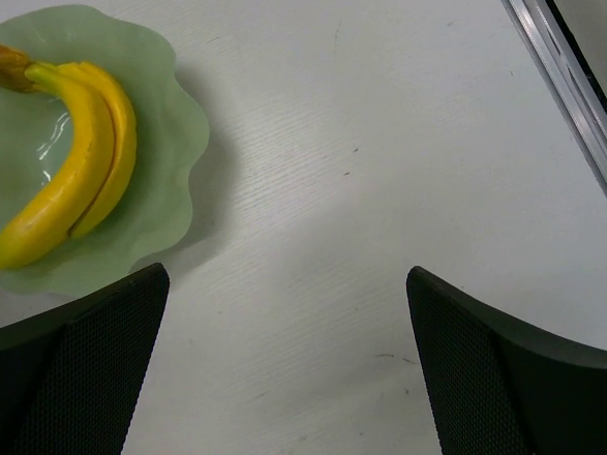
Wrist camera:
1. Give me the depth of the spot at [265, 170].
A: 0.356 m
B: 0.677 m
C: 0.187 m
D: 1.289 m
A
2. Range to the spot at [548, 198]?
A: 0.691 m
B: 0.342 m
B
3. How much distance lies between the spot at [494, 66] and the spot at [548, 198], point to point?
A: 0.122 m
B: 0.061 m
A
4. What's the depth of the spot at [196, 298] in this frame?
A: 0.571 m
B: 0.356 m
B
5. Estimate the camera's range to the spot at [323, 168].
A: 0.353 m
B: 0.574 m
A
